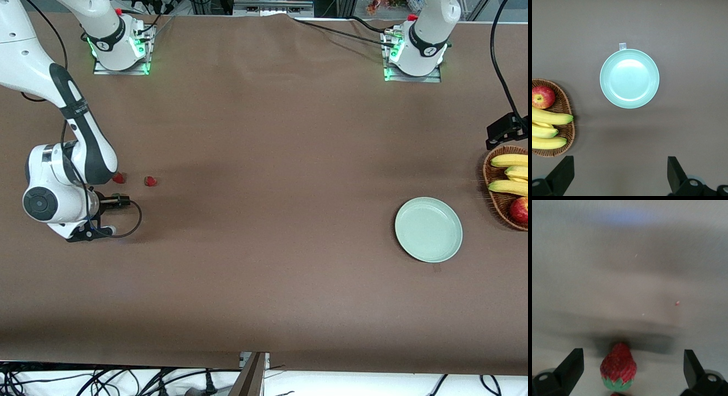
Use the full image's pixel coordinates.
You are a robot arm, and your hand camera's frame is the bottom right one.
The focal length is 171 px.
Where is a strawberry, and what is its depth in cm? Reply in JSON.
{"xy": [618, 366], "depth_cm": 14.2}
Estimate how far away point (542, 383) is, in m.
0.098
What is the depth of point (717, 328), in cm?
15.2
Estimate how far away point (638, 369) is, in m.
0.174
